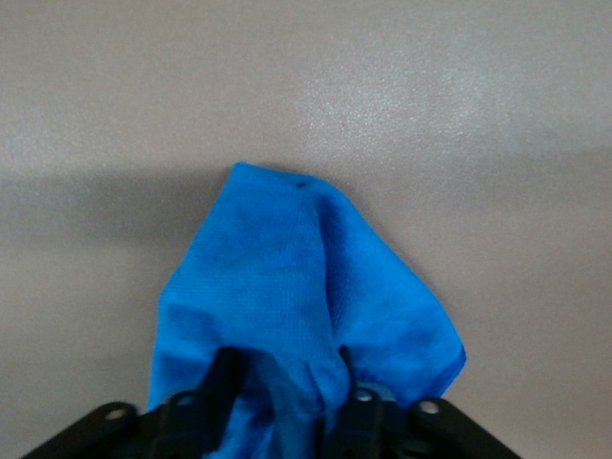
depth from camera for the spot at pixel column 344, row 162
Roughly 13.9 cm from the viewpoint.
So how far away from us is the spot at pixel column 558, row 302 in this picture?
Approximately 15.3 cm.
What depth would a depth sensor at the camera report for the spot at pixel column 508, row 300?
Maybe 15.2 cm.
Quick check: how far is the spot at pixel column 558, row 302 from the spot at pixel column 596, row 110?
That's roughly 7.7 cm.
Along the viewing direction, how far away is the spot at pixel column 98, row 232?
Roughly 14.1 cm.
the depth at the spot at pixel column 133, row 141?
The camera is 13.5 cm from the spot at pixel column 133, row 141.
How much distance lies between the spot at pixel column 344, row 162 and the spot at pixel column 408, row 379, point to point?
I'd say 8.6 cm.
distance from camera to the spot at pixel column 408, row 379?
Somewhere near 14.1 cm.
